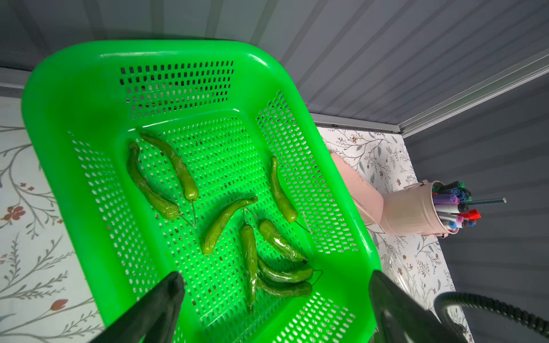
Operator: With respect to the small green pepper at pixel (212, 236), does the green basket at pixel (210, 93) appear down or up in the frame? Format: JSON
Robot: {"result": "up"}
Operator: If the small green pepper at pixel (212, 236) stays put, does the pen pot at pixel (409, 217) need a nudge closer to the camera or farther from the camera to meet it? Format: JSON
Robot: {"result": "closer"}
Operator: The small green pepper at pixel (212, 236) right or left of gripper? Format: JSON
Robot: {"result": "left"}
